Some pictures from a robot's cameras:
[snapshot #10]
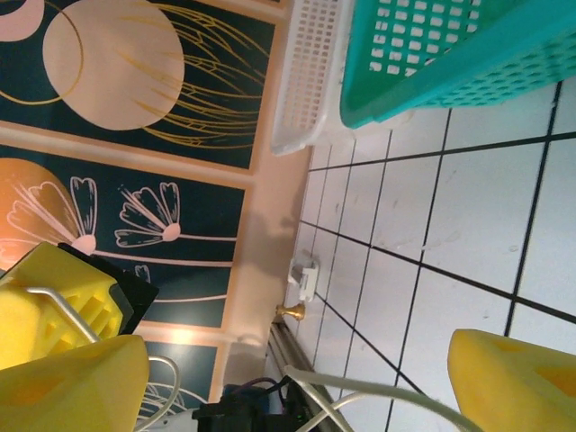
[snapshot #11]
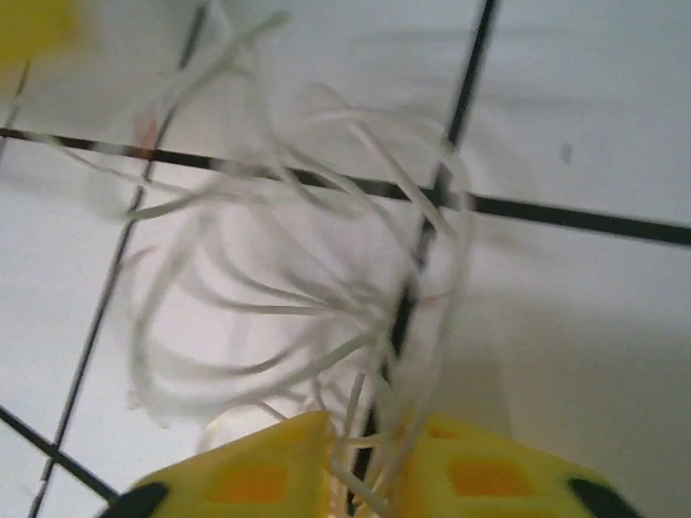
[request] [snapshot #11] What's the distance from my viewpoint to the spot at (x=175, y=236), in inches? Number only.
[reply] 5.6
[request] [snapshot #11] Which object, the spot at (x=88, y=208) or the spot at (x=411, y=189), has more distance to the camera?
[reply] spot at (x=88, y=208)
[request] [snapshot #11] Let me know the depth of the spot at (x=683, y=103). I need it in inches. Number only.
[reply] 3.4
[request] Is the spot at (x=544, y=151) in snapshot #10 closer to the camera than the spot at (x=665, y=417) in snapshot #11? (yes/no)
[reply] No
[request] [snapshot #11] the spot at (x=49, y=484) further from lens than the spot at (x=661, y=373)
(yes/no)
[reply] Yes
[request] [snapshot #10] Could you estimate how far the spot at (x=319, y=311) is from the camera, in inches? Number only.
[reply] 20.9
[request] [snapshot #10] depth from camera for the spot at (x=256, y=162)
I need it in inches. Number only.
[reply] 29.9
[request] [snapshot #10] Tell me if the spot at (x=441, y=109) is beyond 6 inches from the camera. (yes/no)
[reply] Yes
